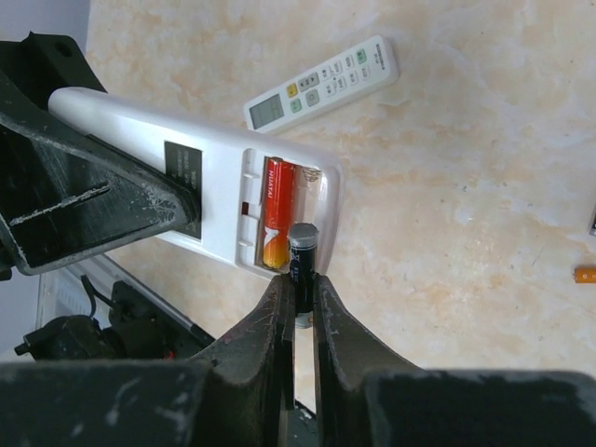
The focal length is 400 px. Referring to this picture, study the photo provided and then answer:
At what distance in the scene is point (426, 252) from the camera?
1.063ft

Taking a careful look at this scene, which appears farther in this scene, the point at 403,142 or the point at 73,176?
the point at 403,142

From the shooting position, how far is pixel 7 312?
2.248 ft

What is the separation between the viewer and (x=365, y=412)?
1.25 inches

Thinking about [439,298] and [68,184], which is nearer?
[68,184]

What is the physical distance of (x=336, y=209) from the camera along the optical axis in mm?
144

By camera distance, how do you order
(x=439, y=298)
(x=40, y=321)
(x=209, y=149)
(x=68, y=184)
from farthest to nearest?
(x=40, y=321) > (x=439, y=298) > (x=68, y=184) > (x=209, y=149)

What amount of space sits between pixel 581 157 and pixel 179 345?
17.96 inches

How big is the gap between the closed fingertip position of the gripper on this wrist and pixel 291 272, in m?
0.01

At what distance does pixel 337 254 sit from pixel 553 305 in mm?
176

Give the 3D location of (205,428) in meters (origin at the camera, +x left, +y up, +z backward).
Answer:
(0.007, -0.016, -0.031)

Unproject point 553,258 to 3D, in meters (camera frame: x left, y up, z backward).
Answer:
(-0.179, -0.024, -0.272)

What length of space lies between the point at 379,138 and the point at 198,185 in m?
0.22

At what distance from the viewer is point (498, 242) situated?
0.29 m

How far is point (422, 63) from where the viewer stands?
0.31 m

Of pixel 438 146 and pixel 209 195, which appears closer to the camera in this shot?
pixel 209 195

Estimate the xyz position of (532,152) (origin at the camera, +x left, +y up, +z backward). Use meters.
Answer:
(-0.163, 0.050, -0.273)

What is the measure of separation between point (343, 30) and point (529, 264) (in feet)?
0.79

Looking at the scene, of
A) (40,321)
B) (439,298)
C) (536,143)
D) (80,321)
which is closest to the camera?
(536,143)

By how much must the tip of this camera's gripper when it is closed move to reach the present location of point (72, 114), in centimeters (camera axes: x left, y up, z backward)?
(9.2, 6.5, -1.4)

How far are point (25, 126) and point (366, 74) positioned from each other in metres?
0.24

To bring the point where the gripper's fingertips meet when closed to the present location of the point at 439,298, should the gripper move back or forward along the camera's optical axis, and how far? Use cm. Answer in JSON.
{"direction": "forward", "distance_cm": 17.3}

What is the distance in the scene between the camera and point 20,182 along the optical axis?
6.66 inches

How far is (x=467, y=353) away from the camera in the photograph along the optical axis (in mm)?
314

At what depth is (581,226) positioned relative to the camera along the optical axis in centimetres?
26.1

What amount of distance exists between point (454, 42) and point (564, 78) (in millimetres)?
80

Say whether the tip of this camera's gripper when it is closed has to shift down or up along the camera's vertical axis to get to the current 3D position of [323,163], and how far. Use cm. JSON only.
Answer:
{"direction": "up", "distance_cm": 4.2}
